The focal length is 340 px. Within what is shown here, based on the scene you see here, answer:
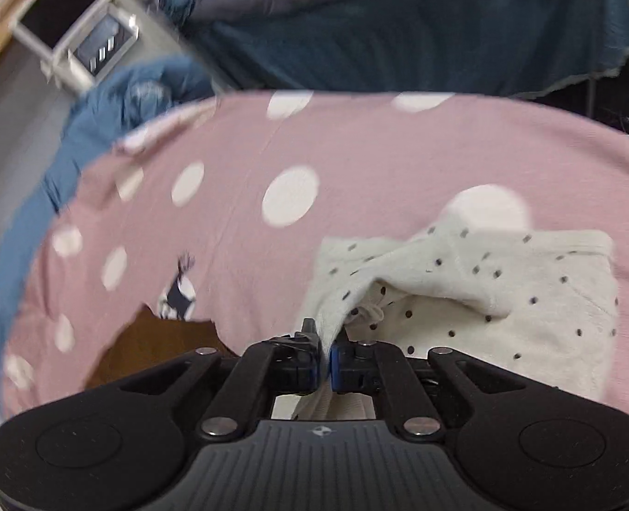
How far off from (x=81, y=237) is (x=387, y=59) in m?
0.857

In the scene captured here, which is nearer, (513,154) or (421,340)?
(421,340)

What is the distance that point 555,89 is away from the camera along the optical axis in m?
0.576

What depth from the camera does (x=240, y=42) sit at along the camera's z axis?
1.183 m

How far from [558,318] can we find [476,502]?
158 millimetres

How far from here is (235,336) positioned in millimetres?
325

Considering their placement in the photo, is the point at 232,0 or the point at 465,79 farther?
the point at 232,0

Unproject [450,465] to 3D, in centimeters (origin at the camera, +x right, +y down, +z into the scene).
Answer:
(2.2, 3.5, 4.5)

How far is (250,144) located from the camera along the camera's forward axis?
1.447 ft

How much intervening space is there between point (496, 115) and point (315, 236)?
20.8cm

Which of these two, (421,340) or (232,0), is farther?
(232,0)

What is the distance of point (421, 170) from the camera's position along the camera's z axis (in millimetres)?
290

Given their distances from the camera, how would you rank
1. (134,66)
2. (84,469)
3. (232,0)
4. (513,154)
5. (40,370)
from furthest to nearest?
1. (232,0)
2. (134,66)
3. (40,370)
4. (513,154)
5. (84,469)

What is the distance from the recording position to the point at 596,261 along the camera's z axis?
0.529ft

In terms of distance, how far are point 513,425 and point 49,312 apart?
30.07 inches

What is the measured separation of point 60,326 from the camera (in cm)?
52.1

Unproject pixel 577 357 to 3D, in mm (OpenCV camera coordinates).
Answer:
(138, 56, 137)

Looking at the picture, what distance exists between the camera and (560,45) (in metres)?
0.464

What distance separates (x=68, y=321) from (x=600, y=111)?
1.222m

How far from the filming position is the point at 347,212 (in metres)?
0.315

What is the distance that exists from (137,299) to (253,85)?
1.311 m

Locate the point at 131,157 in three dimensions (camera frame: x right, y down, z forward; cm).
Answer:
(-35.8, -18.7, 58.4)

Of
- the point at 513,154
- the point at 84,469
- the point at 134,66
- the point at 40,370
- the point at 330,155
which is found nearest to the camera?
the point at 84,469
